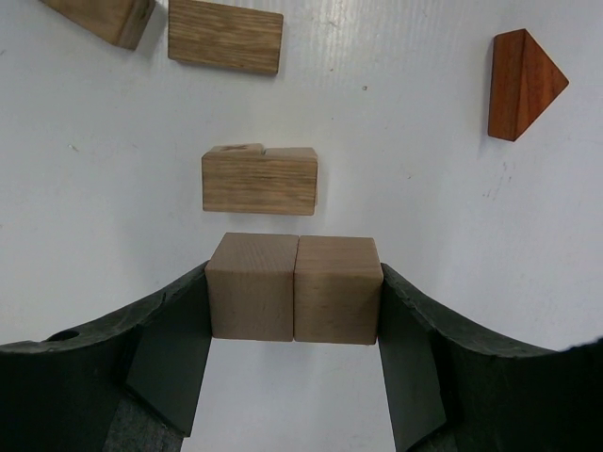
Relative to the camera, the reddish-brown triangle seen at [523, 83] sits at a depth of 20 centimeters.
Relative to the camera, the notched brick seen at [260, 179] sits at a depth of 19 centimeters.
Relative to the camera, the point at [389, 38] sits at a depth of 21 centimeters.
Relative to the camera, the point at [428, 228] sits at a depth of 26 centimeters.
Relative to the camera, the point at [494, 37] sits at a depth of 22 centimeters.
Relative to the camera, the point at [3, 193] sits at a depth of 23 centimeters.
